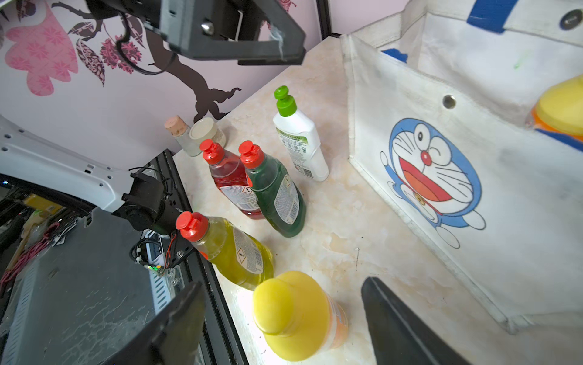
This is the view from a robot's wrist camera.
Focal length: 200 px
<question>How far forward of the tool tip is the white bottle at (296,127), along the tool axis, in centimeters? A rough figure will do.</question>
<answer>Roughly 27 centimeters ahead of the tips.</answer>
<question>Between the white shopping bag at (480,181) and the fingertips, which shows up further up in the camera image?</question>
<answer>The white shopping bag at (480,181) is further up in the camera image.</answer>
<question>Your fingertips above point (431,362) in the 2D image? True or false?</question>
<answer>True.</answer>
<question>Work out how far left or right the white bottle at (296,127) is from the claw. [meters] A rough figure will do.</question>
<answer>0.02 meters right, roughly.</answer>
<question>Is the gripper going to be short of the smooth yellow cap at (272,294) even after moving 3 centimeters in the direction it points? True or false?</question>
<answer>False</answer>
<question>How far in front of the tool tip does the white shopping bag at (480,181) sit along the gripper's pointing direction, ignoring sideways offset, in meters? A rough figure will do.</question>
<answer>Something like 0.10 meters.</answer>
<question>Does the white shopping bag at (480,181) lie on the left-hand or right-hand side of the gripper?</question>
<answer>Looks like right.</answer>
